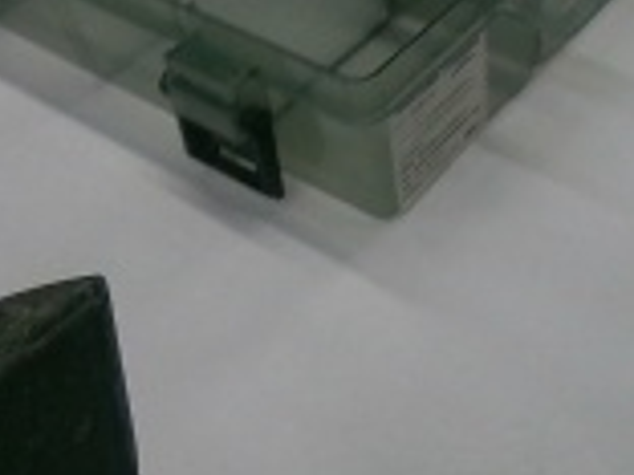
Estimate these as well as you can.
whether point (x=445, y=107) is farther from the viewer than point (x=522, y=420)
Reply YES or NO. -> YES.
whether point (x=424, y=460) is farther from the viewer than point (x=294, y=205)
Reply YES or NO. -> NO.
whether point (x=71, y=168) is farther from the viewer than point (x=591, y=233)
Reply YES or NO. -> YES.
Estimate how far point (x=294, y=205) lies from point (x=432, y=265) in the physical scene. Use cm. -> ~3.8cm.
